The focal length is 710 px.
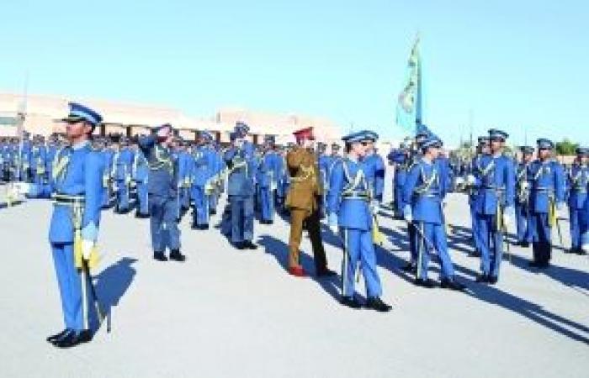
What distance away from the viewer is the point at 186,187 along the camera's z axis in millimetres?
17438

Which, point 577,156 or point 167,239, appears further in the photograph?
point 577,156

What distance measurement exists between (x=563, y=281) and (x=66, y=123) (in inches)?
301

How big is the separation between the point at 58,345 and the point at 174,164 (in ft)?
19.8

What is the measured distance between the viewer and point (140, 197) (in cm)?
1720

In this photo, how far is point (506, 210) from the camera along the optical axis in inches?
394

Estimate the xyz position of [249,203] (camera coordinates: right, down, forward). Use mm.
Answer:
(-809, 264, 12773)

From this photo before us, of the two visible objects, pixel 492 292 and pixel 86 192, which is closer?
pixel 86 192

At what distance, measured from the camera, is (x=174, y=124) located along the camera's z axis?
49.7 meters

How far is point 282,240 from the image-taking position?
45.5 feet

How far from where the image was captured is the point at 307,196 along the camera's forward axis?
33.8ft

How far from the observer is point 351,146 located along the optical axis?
8.27 metres

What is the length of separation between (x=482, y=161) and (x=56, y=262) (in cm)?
645

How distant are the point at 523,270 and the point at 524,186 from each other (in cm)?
297

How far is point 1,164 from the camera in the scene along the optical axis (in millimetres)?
28375

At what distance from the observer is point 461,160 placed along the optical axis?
142 feet

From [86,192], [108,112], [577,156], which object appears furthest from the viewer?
[108,112]

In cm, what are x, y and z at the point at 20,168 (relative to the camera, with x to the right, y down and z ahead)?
(-988, -74, 2564)

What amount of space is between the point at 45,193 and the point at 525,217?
11121 millimetres

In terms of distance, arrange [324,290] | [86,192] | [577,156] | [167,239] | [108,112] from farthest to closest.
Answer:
[108,112] > [577,156] > [167,239] > [324,290] > [86,192]

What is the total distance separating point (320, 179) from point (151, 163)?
2.74m

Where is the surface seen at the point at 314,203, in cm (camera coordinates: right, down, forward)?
(29, 22, 1041)

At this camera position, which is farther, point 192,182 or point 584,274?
point 192,182
